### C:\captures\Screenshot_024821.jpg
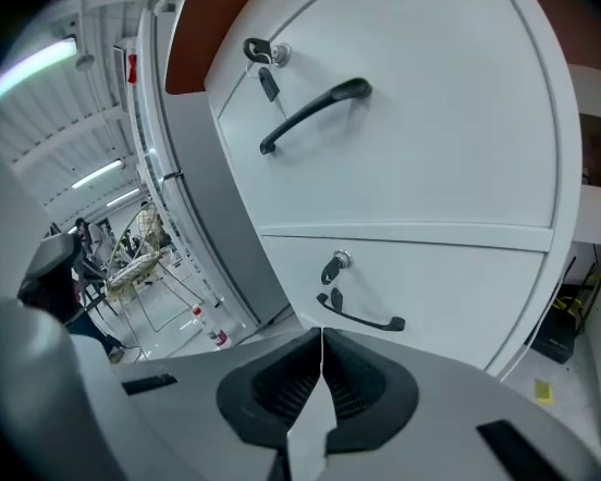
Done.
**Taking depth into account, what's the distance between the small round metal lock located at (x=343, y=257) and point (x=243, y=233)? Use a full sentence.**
As the crow flies, the small round metal lock located at (x=343, y=257) to point (x=243, y=233) is 52.9 cm.

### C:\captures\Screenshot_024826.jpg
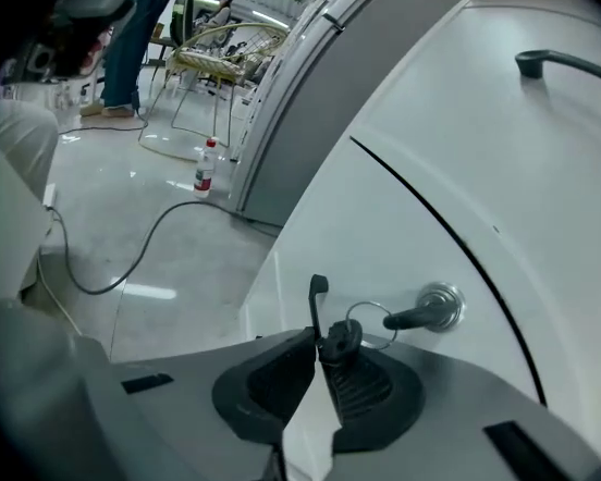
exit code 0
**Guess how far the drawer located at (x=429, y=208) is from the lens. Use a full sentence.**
Relative to the camera, the drawer located at (x=429, y=208) sits at a depth of 6.3 cm.

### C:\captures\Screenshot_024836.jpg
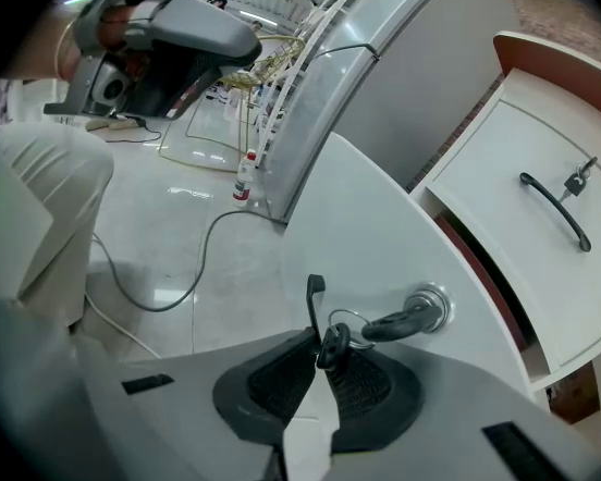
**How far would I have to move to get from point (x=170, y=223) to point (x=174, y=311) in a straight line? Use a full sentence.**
The direct distance between point (x=170, y=223) and point (x=174, y=311) works out to 30.8 cm.

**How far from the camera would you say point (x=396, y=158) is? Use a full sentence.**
The depth at point (x=396, y=158) is 56.2 cm.

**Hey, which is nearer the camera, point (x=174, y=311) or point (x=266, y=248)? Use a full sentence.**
Of point (x=174, y=311) and point (x=266, y=248), the lower depth value goes to point (x=174, y=311).

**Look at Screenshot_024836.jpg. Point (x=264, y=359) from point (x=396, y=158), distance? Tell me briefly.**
Straight-line distance, point (x=264, y=359) to point (x=396, y=158): 75.3 cm.

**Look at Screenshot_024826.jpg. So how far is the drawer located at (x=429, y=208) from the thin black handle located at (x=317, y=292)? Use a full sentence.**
The distance of the drawer located at (x=429, y=208) from the thin black handle located at (x=317, y=292) is about 9.7 cm.

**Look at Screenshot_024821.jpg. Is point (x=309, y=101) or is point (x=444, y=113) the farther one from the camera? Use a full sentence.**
Of the pair point (x=309, y=101) and point (x=444, y=113), the one farther out is point (x=309, y=101).

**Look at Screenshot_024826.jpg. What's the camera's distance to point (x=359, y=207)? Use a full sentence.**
The z-distance from the camera to point (x=359, y=207) is 10.7 cm.

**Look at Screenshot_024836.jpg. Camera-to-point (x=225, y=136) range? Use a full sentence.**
Point (x=225, y=136) lies at roughly 117.0 cm from the camera.

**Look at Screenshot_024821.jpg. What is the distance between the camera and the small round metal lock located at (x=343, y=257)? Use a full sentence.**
The camera is separated from the small round metal lock located at (x=343, y=257) by 14.5 cm.

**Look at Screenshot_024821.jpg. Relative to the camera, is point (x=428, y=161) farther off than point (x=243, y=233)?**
no

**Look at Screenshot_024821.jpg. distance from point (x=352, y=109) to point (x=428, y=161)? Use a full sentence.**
The 3D distance between point (x=352, y=109) and point (x=428, y=161) comes to 5.6 cm.

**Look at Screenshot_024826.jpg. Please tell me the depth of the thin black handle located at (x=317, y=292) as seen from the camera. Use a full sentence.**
The thin black handle located at (x=317, y=292) lies at roughly 12.6 cm from the camera.

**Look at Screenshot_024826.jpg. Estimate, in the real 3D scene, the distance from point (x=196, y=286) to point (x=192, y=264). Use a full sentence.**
Point (x=196, y=286) and point (x=192, y=264) sit about 7.2 cm from each other.

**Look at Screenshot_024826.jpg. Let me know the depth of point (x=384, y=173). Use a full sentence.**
The distance from the camera to point (x=384, y=173) is 9.1 cm.

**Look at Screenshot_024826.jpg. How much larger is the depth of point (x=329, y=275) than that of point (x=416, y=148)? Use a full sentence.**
Measured from the camera, point (x=329, y=275) sits behind point (x=416, y=148) by 5.8 cm.

